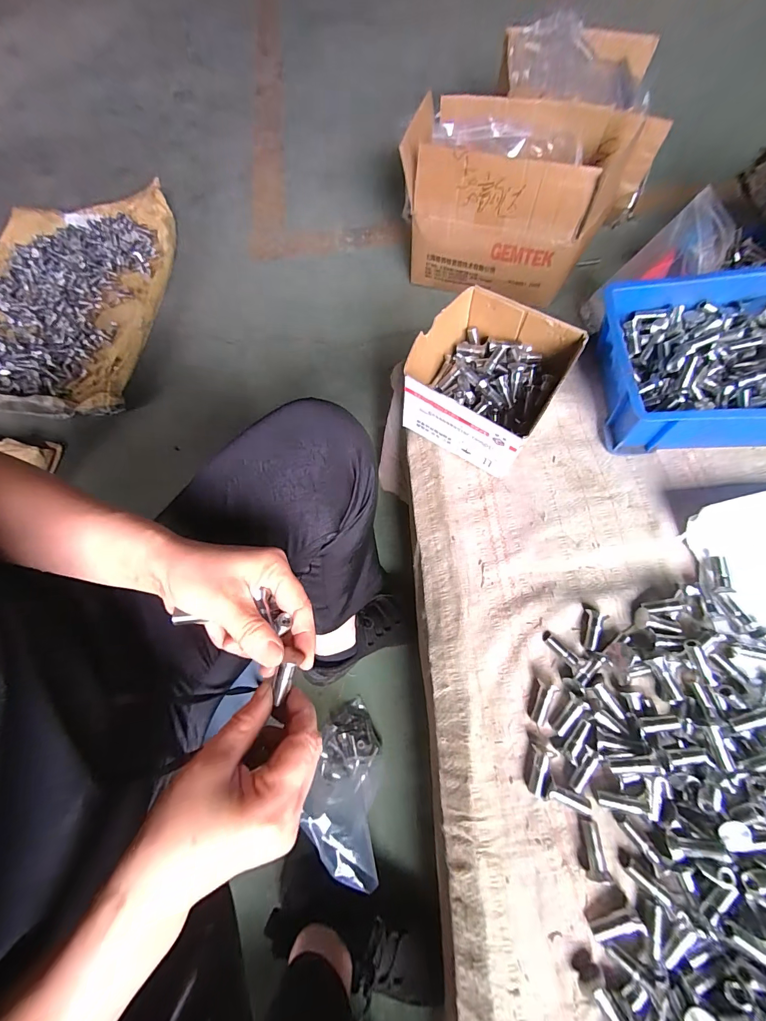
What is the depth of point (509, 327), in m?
0.37
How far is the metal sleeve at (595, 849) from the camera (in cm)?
28.5
